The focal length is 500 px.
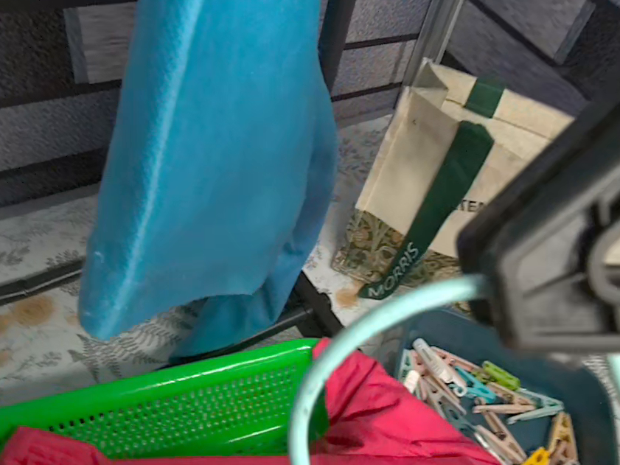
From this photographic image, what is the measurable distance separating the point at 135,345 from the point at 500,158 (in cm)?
41.3

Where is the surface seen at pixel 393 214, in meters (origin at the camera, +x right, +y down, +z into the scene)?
(0.098, -0.016, 0.590)

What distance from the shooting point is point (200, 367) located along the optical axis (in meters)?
0.41

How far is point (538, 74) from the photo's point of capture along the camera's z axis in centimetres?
78.2

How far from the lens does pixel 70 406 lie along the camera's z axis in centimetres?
37.1

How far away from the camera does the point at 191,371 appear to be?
1.339ft

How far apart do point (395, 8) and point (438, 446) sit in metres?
0.66

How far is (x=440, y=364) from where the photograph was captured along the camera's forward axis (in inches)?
21.87

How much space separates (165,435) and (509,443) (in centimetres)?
36.2

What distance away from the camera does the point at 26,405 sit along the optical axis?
36.4cm

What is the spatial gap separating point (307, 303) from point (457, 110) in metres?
0.27

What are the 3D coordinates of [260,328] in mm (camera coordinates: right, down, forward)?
(-43, 81, 431)

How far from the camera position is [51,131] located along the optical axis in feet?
2.03

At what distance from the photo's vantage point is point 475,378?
564 millimetres

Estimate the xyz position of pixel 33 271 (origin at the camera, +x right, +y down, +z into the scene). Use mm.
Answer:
(-307, 44, 557)

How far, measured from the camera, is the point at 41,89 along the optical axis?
582 millimetres

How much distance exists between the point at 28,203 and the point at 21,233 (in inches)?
2.18

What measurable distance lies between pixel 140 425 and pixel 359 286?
1.065 feet
